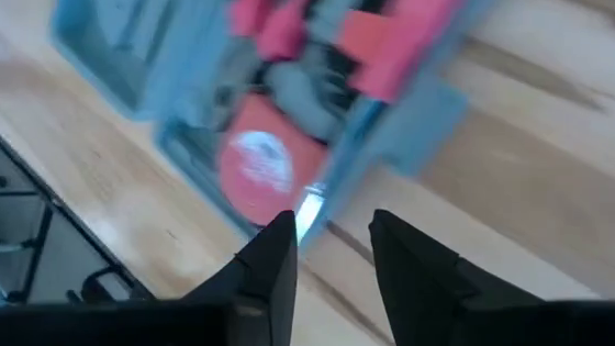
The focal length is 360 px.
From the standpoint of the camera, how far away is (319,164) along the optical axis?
0.170m

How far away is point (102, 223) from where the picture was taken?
0.998 feet

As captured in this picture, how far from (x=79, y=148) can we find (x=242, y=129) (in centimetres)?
20.2

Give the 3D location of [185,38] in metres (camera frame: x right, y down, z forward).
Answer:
(-0.076, -0.083, 0.221)

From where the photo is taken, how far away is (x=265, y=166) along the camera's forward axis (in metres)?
0.183

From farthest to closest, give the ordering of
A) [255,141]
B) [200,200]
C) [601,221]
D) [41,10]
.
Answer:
[41,10], [200,200], [255,141], [601,221]

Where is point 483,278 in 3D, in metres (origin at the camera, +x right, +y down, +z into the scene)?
(0.034, 0.020, 0.068)

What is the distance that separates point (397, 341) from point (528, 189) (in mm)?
103

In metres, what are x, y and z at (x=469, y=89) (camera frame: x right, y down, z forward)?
(0.073, -0.038, 0.159)

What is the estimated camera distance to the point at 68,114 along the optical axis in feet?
1.030

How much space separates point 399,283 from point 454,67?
4.55 inches

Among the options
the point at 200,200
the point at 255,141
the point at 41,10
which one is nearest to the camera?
the point at 255,141

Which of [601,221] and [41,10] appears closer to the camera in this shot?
[601,221]

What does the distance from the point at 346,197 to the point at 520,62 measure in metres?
0.102

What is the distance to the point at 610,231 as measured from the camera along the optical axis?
140 mm

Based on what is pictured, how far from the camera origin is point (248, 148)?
18.9cm

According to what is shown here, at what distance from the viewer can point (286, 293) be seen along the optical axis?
72mm

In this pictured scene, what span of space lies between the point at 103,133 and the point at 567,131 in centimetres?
31.1

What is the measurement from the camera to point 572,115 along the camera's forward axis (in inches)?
5.59

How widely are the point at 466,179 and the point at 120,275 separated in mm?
277

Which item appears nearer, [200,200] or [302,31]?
[302,31]

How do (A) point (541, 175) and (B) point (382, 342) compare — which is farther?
(B) point (382, 342)

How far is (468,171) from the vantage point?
0.534 ft
